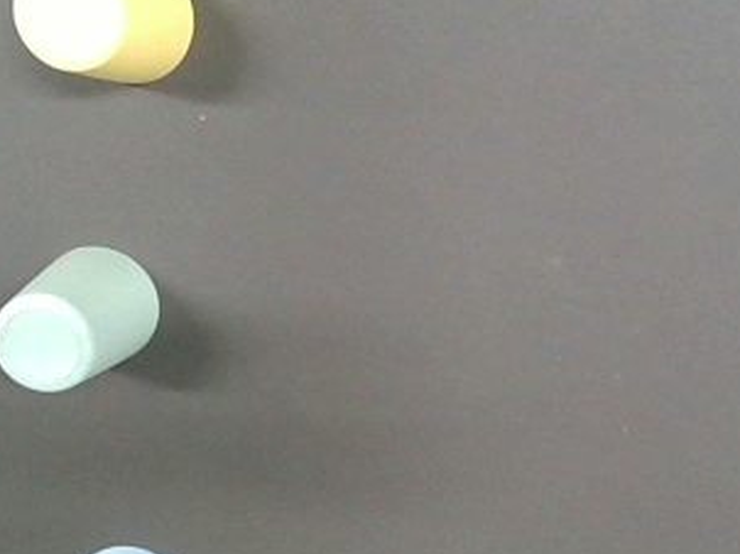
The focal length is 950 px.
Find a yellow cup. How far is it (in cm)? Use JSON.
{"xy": [101, 13], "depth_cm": 46.9}
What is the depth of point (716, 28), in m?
0.56
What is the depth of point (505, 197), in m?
0.58
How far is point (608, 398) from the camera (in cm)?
61.5
